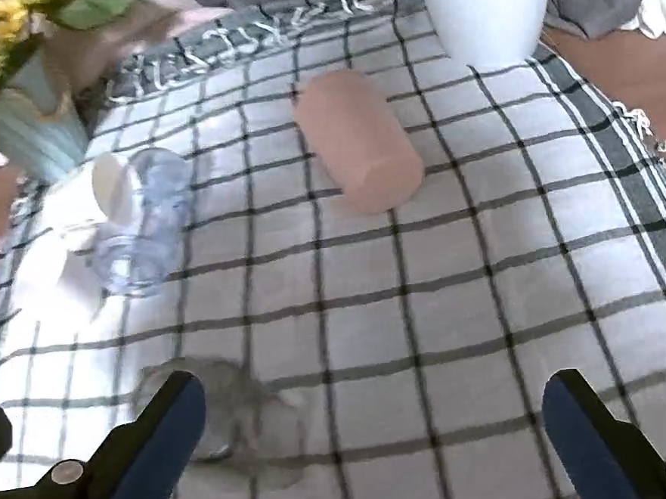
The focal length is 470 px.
**Question:** Mirror this picture across its horizontal midline: is the cloth located at <549, 244> now left or right of centre?
**Answer:** right

**Question:** To put the cloth located at <549, 244> at the image centre by sliding the object itself, should it move left or right?
**Answer:** left

